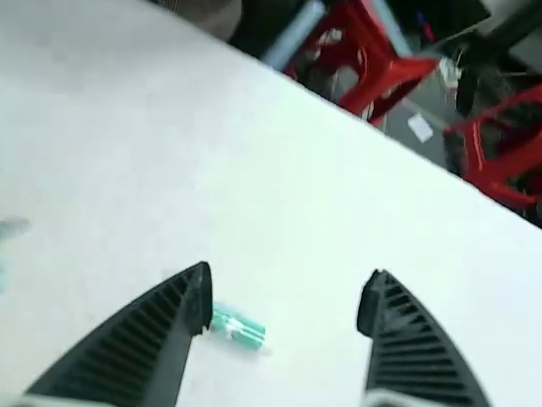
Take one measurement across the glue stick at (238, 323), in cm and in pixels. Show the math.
Actual size ≈ 2.0 cm
Endpoints: (231, 340), (242, 315)
Size in pixels = √((242 − 231)² + (340 − 315)²) = 27 px
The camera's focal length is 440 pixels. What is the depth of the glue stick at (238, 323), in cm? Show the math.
Distance from the camera = focal length × actual size ÷ size in pixels = 440 × 2.0 ÷ 27 = 32.6 cm
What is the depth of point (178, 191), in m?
0.356
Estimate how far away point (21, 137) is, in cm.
32.4
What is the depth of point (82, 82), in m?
0.363
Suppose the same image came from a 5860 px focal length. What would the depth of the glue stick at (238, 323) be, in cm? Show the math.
Distance from the camera = focal length × actual size ÷ size in pixels = 5860 × 2.0 ÷ 27 = 434.1 cm
